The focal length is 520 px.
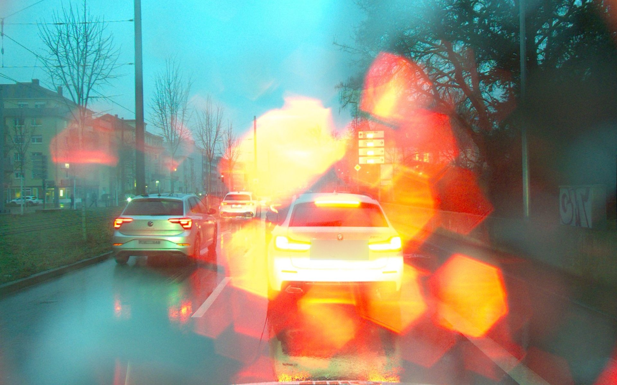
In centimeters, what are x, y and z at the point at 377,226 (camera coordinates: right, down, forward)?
(79, 44, 641)

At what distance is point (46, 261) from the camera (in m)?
9.68

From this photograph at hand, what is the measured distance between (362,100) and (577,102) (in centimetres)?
2067

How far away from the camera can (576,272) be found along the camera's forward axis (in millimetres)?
8998

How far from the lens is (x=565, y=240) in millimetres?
9307

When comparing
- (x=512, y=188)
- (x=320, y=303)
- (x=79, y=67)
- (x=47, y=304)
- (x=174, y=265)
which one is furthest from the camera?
(x=512, y=188)

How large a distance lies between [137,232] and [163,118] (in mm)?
15036

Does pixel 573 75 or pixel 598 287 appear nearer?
pixel 598 287

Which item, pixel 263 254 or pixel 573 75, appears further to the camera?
pixel 573 75

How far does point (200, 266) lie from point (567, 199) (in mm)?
7906

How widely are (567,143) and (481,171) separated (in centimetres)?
638

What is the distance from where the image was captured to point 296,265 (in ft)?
20.6

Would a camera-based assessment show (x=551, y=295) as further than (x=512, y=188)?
No

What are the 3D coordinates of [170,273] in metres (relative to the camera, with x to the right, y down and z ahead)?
(-2.82, 1.57, 10.20)

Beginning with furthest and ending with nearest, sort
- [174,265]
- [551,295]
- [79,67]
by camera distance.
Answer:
1. [79,67]
2. [174,265]
3. [551,295]

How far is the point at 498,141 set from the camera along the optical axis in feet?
49.0

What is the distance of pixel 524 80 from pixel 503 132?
2.45m

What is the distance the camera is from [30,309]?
664 cm

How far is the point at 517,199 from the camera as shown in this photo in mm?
14918

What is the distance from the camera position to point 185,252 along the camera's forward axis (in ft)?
33.8

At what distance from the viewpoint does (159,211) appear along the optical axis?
1029 centimetres

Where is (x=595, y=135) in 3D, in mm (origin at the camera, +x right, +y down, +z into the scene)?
(4996, -911, 9199)

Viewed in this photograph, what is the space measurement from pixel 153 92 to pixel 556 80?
1699 centimetres
